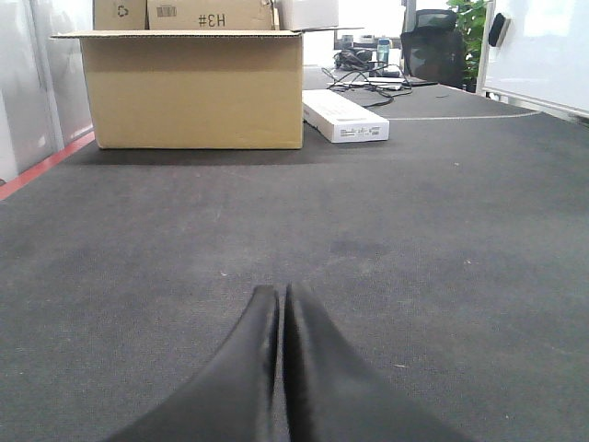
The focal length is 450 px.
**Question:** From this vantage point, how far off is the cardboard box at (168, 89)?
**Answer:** 94.5 cm

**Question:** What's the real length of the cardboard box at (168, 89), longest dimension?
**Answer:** 44.1 cm

